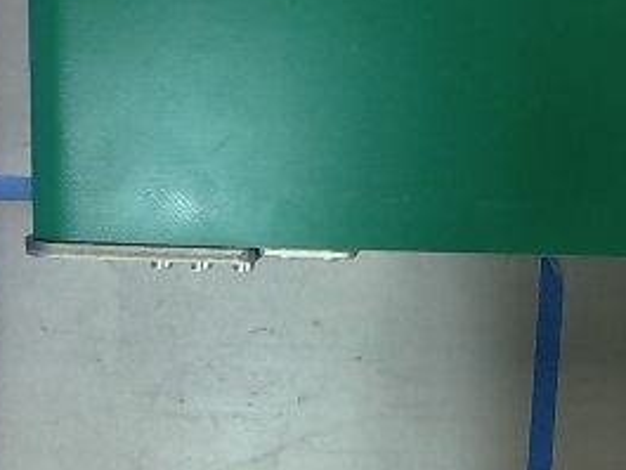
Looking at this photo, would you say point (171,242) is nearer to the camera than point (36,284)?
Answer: Yes
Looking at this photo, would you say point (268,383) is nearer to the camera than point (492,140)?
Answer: No
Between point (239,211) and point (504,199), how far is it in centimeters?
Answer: ~9 centimeters
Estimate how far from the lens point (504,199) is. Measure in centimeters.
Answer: ~37 centimeters
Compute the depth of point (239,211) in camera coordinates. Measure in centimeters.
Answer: ~38 centimeters
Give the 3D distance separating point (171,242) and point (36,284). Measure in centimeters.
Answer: ~11 centimeters
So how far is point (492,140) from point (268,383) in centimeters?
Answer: ~16 centimeters
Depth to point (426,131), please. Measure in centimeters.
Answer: ~37 centimeters
